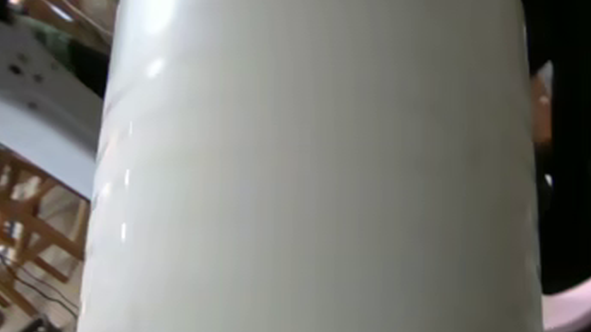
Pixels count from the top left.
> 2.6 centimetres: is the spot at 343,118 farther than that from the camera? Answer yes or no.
yes
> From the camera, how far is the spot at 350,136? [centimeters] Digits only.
6.1
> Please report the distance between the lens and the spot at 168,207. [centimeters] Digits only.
6.1
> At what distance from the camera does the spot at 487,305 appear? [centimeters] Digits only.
6.3
